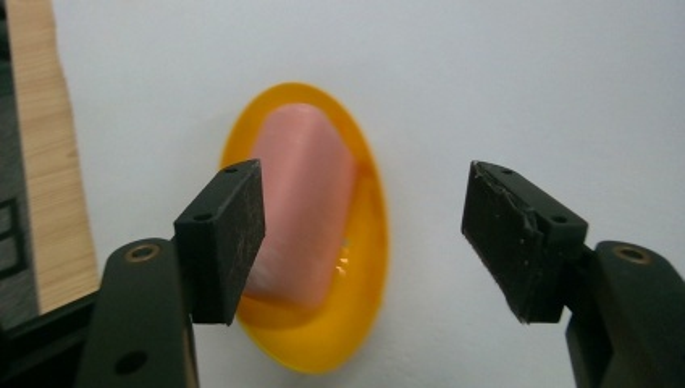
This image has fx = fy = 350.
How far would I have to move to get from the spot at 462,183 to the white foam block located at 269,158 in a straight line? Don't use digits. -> White foam block not visible
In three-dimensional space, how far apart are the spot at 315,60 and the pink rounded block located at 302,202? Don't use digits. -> Fourteen centimetres
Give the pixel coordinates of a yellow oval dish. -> 367,243
